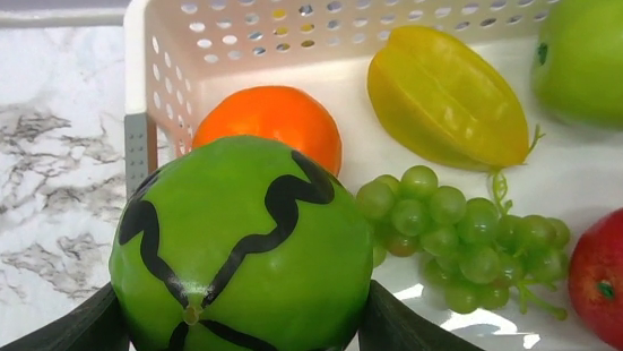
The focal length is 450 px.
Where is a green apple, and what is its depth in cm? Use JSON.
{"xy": [587, 52], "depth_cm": 20.6}
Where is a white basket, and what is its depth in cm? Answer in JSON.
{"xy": [146, 83], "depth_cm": 20.9}
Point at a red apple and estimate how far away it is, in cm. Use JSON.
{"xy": [603, 275], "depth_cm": 20.3}
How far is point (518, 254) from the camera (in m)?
0.228
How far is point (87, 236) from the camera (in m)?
0.290
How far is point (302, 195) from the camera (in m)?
0.116
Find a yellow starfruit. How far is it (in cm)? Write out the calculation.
Position in the image: (446, 93)
Endpoints: (376, 53), (525, 160)
Apparent size = √((525 − 376)² + (160 − 53)²) = 183 px
Physical size ≈ 9.9 cm
Distance = focal length × physical size ÷ apparent size = 450 × 9.9 ÷ 183 = 24.3 cm
